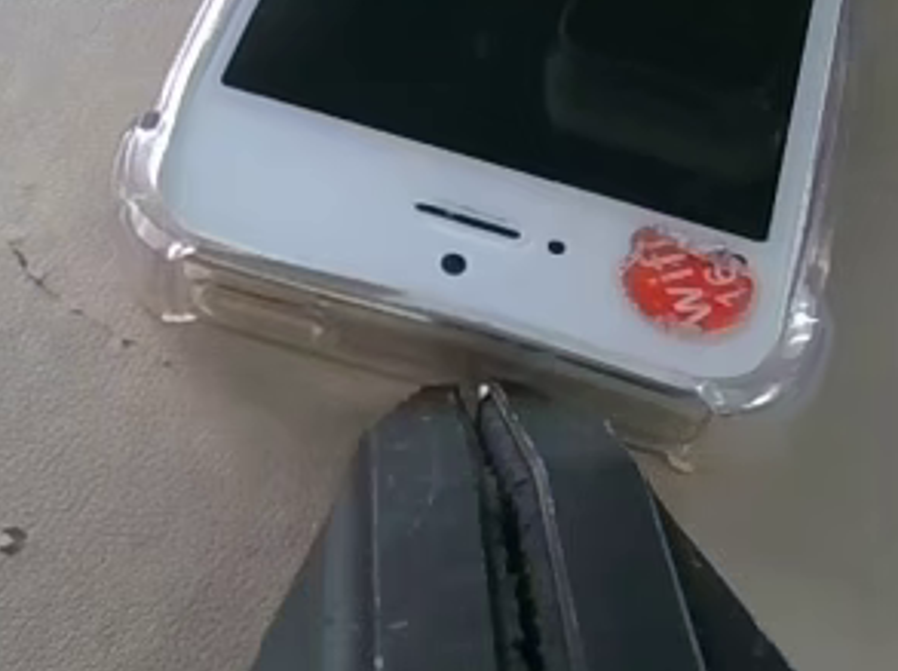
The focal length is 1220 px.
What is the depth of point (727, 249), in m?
0.10
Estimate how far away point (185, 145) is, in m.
0.10
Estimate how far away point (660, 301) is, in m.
0.10
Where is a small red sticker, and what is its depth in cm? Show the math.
Pixel: (688, 280)
Endpoints: (624, 265), (748, 310)
Apparent span = sqrt((748 - 624)^2 + (310 - 265)^2) = 132 px
Actual span: about 1.1 cm
Depth = focal length * actual span / apparent span = 1220 * 1.1 / 132 = 10.2 cm
